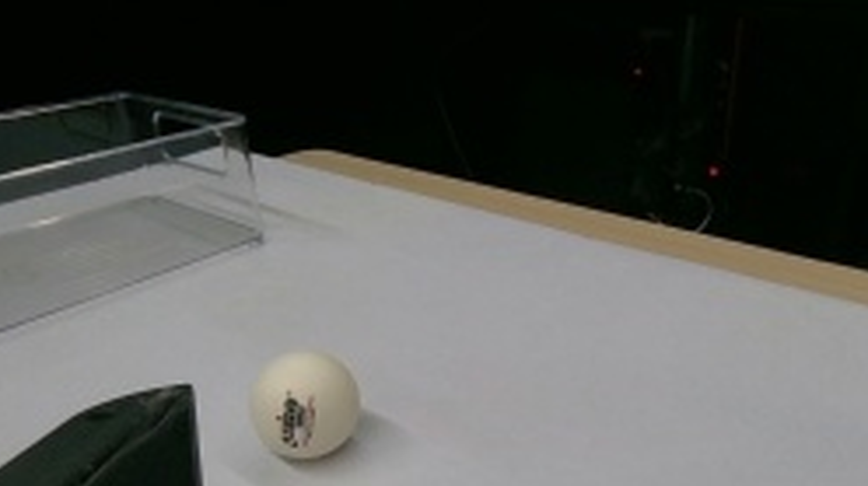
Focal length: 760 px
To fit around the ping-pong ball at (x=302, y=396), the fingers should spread 37 millimetres.
